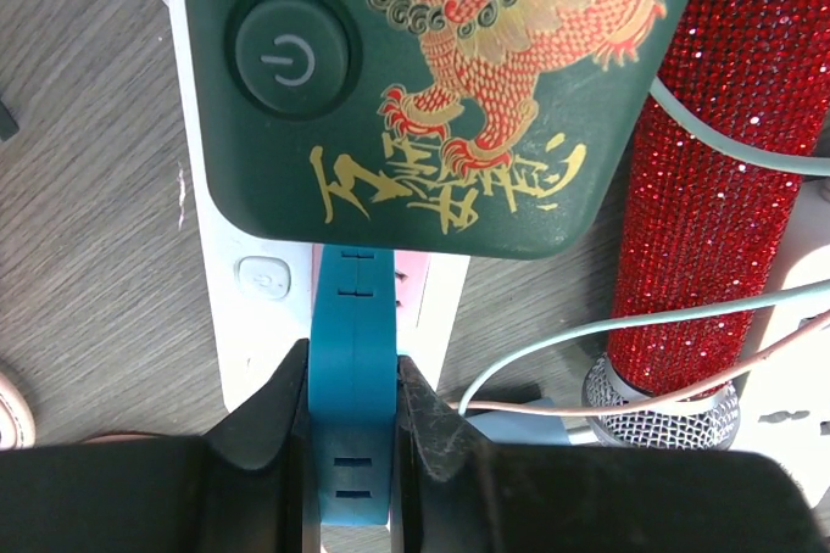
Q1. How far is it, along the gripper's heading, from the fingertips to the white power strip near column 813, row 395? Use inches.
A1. 0.3 inches.

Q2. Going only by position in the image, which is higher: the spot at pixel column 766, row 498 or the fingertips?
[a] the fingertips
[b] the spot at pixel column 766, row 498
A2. a

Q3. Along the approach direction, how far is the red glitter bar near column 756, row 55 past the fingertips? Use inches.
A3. 1.0 inches.

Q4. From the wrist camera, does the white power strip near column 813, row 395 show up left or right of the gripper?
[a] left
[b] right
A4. b

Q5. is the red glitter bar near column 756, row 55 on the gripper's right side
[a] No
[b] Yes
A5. b

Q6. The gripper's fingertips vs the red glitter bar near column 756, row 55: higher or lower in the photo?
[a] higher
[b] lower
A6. b

